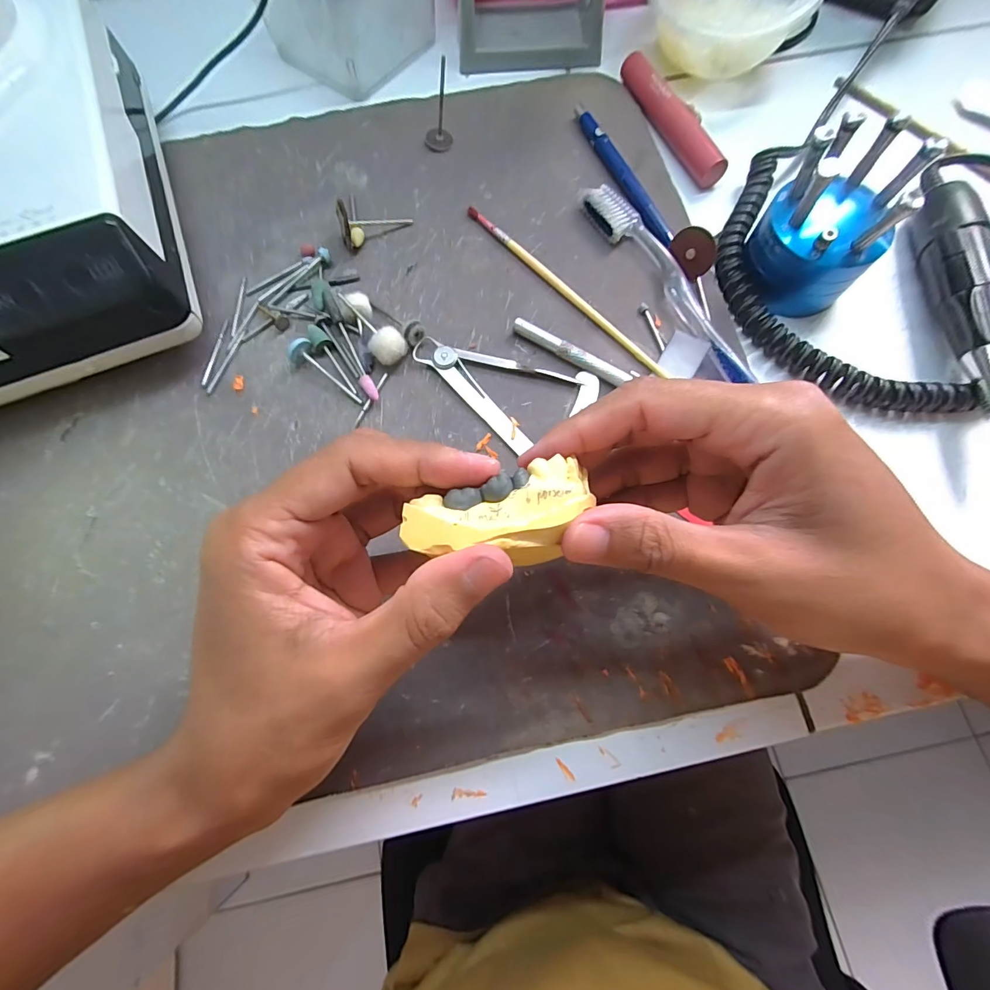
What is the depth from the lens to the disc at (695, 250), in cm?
23.8
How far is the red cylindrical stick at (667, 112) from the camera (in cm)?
27.6
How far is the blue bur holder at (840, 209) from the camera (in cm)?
21.8
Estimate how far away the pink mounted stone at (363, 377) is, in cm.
23.3
